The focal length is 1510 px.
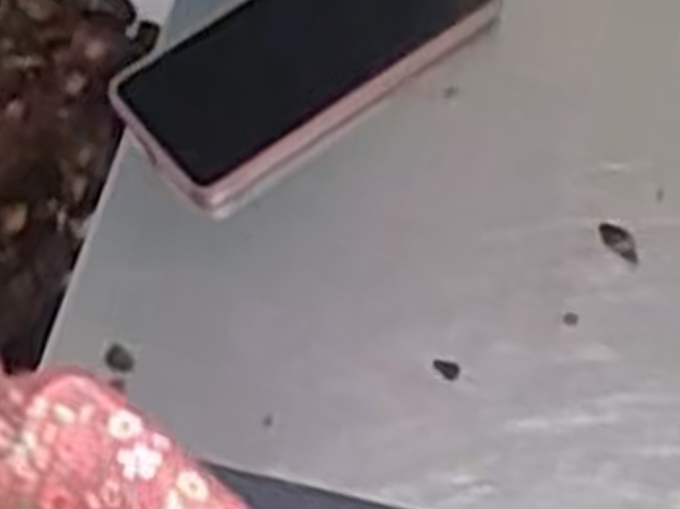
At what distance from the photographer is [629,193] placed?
0.587 m

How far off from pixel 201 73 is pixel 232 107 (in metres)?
0.020

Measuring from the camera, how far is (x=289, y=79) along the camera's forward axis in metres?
0.610

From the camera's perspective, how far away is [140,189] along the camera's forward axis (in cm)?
61.0

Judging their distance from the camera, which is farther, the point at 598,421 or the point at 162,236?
the point at 162,236

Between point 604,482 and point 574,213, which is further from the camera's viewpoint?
point 574,213

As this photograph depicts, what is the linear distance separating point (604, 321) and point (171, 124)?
18.6 centimetres

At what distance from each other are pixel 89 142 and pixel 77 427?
73.9cm

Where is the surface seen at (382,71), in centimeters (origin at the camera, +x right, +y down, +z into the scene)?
(1.7, -7.4, 61.1)

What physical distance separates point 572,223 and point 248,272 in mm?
126

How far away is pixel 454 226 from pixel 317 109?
7.6 centimetres

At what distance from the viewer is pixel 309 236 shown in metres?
0.582

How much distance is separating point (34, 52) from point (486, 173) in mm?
677

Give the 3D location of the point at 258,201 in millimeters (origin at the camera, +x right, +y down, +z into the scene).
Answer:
(-32, -21, 593)

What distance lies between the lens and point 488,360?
0.554 metres

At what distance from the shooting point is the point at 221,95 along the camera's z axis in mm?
606

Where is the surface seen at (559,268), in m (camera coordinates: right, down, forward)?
(0.083, 0.005, 0.570)

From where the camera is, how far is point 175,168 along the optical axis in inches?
23.71

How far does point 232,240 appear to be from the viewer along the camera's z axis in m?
0.592

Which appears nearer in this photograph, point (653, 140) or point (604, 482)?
point (604, 482)

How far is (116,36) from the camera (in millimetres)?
1195
